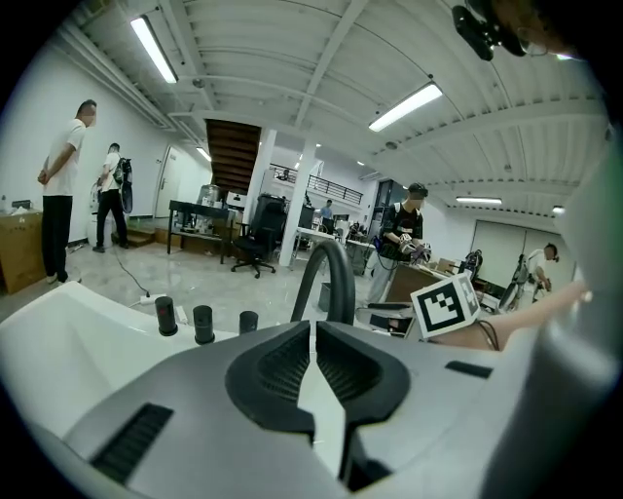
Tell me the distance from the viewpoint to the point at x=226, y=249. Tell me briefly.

The z-distance from the camera to the point at x=226, y=249 is 2.641m.

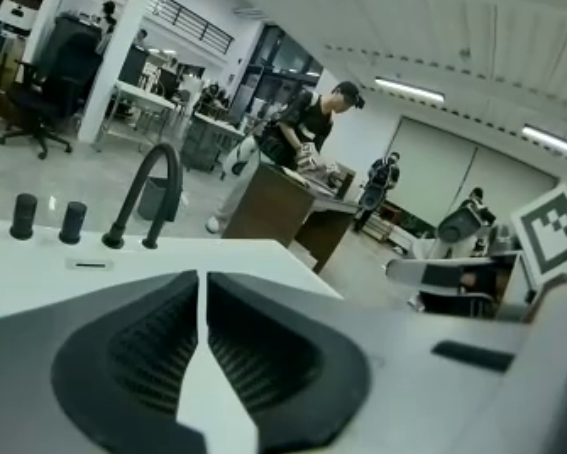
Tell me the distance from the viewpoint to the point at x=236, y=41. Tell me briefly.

The z-distance from the camera to the point at x=236, y=41 is 4.941m.

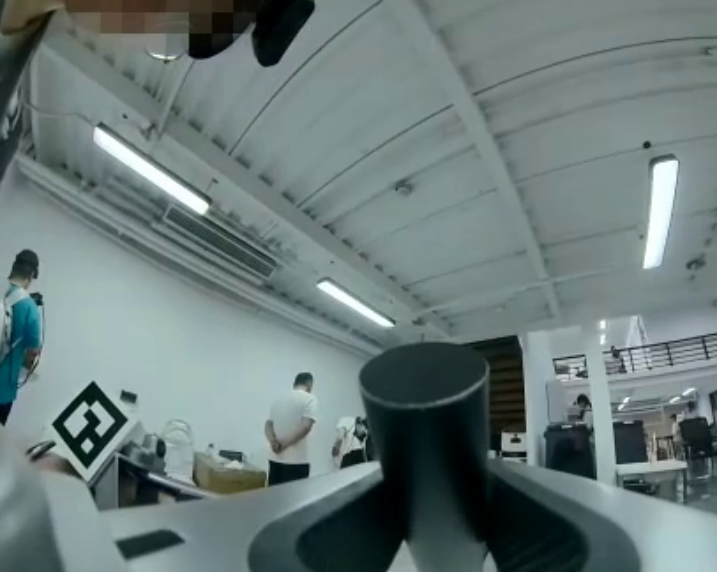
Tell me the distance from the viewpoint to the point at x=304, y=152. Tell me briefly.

The z-distance from the camera to the point at x=304, y=152 is 2.049m.

